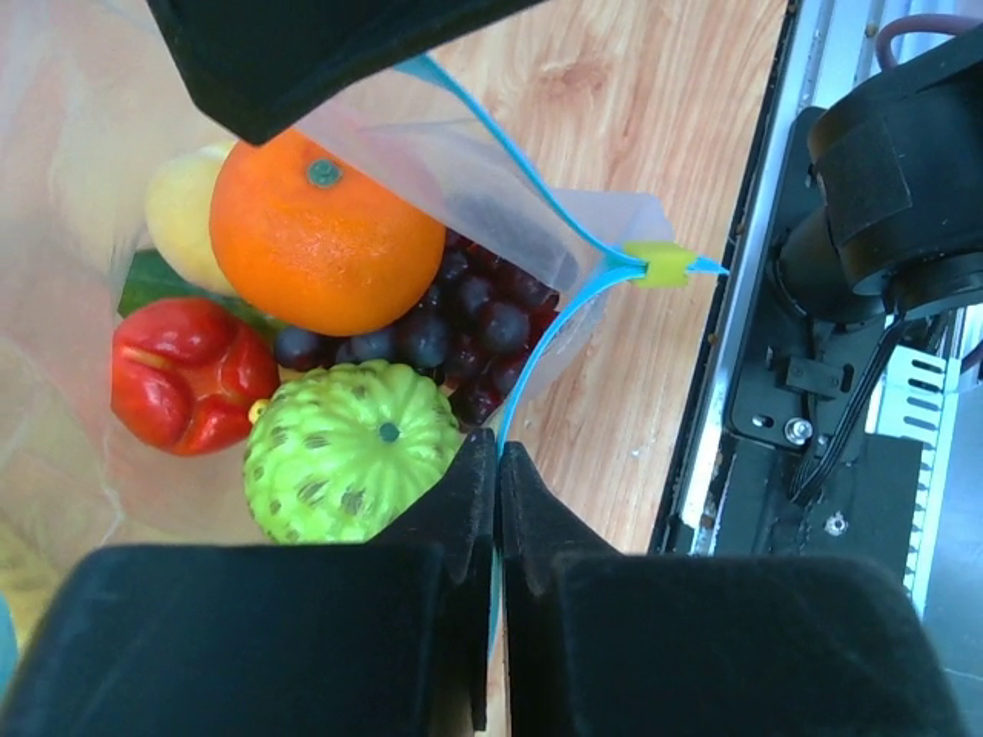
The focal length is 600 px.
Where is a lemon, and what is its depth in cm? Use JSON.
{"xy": [182, 185], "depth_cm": 22.7}
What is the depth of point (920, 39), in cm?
35.9
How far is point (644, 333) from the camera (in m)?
0.332
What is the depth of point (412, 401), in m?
0.205
